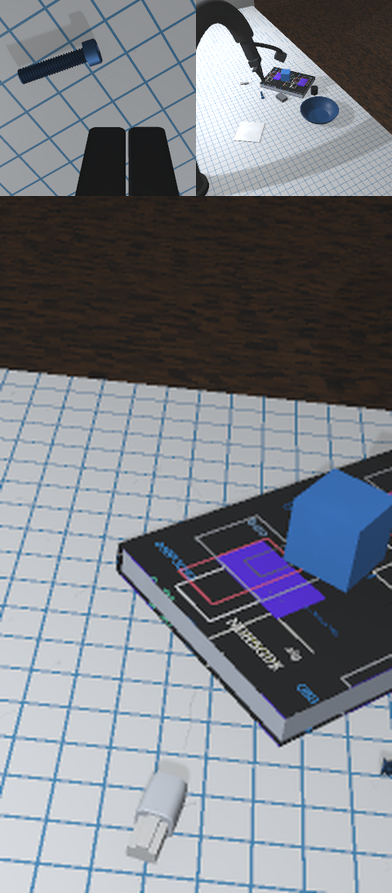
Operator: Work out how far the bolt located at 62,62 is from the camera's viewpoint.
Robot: Depth: 184 mm.
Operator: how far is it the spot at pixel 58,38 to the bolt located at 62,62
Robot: Estimated: 13 mm.
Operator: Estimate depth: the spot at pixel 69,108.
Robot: 208 mm or so.
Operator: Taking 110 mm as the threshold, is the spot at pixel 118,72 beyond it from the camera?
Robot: Yep
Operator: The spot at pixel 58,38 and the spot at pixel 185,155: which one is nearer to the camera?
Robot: Should be the spot at pixel 58,38.
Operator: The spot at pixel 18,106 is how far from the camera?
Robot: Approximately 205 mm.
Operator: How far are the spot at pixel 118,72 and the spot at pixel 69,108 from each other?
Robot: Best guess: 32 mm.
